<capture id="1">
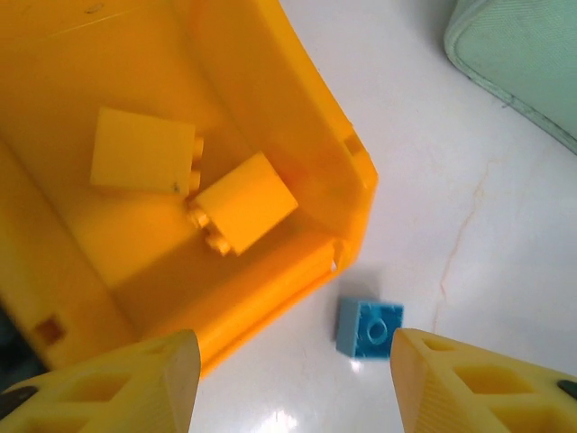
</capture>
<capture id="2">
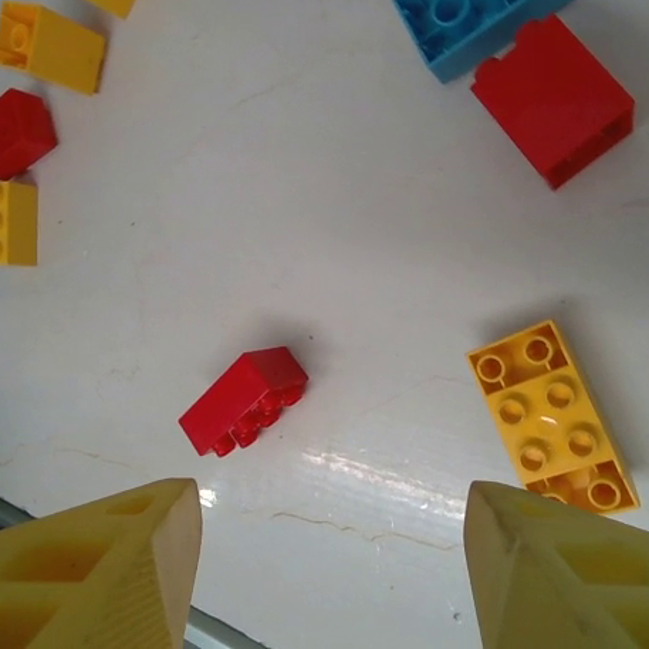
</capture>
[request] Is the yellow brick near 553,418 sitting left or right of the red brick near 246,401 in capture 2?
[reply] right
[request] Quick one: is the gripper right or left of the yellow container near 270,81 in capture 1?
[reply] right
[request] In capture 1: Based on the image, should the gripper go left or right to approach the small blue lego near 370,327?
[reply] right
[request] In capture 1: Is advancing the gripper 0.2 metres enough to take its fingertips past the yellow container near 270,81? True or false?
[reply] true
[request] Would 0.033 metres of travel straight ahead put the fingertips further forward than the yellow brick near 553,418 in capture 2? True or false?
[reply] false
